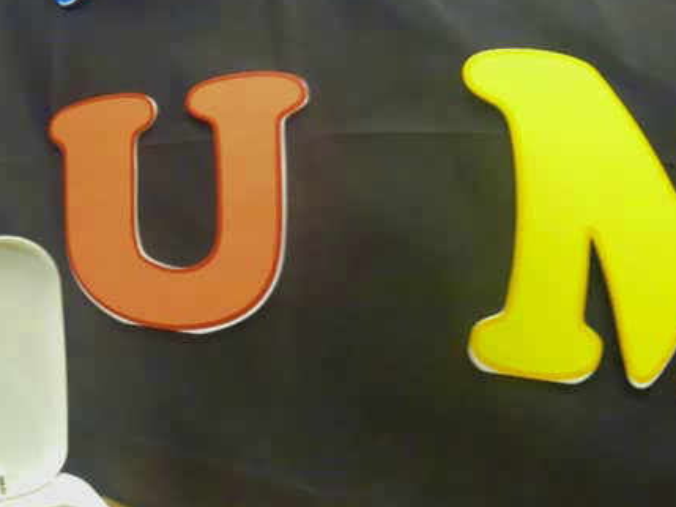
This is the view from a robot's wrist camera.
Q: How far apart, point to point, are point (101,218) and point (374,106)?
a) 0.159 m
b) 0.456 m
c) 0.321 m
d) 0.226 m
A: c
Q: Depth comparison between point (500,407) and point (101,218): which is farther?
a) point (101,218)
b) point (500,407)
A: a
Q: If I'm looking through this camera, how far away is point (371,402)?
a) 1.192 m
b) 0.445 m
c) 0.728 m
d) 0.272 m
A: b
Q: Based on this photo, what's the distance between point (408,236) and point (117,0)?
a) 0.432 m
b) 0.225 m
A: a
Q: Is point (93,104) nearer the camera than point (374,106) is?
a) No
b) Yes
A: a
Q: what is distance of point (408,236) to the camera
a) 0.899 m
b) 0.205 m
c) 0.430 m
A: c
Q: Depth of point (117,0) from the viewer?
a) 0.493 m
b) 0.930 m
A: a
